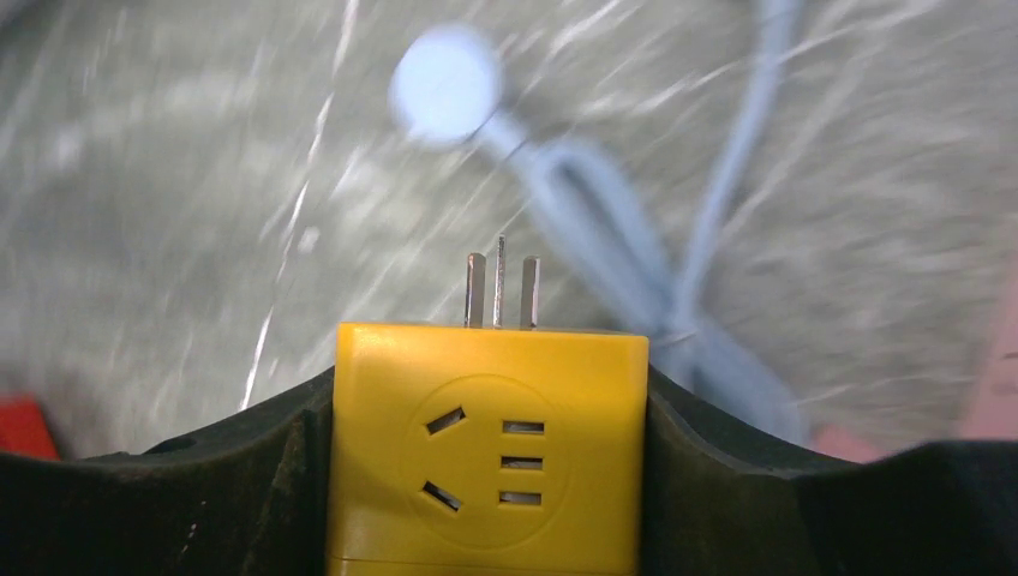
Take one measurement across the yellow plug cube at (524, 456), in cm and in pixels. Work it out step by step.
Actual size ~ 5.7 cm
Opposite edges: (332, 448), (641, 461)
Size in pixels = sqrt((641 - 332)**2 + (461 - 448)**2) = 309 px
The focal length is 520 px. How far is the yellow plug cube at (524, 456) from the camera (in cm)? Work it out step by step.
Depth = focal length * actual size / size in pixels = 520 * 5.7 / 309 = 9.6 cm
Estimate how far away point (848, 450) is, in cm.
22.6
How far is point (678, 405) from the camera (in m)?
0.096
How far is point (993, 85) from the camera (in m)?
0.213
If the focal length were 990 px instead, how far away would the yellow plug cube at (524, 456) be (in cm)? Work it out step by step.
Depth = focal length * actual size / size in pixels = 990 * 5.7 / 309 = 18.3 cm
